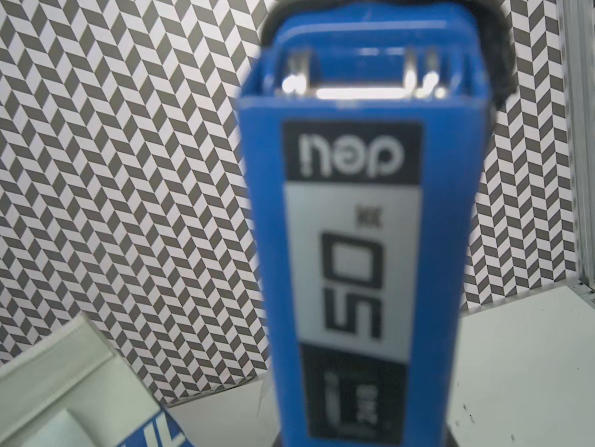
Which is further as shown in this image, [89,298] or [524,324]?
[89,298]

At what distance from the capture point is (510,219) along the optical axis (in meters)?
0.535

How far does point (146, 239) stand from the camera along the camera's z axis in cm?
62.1

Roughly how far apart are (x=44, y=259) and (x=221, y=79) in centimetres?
44.1

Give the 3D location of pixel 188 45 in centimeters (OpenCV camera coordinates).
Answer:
(-15.6, -24.5, 51.0)

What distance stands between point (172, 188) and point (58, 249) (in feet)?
0.776

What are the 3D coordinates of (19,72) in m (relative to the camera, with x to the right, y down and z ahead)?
(-0.406, -0.208, 0.547)

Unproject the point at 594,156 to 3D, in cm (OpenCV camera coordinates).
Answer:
(47.8, -10.1, 47.9)

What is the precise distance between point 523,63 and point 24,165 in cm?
79.5

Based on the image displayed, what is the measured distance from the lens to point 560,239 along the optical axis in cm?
53.7

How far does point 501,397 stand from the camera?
1.432 ft

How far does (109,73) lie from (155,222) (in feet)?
0.734

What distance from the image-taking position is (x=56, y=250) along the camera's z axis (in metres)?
0.642

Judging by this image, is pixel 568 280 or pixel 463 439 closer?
pixel 463 439

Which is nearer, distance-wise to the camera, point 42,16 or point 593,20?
point 593,20

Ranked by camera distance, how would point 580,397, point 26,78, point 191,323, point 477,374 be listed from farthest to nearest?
point 191,323
point 26,78
point 477,374
point 580,397

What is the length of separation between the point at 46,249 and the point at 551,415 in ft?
2.688

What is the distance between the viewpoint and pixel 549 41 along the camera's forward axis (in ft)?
1.443

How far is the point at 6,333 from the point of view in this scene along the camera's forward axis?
0.708 meters

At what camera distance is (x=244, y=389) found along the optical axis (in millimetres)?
648

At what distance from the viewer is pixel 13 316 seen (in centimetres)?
69.5

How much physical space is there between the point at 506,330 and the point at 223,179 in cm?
53.4

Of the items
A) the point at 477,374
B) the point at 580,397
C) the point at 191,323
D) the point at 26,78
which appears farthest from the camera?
the point at 191,323
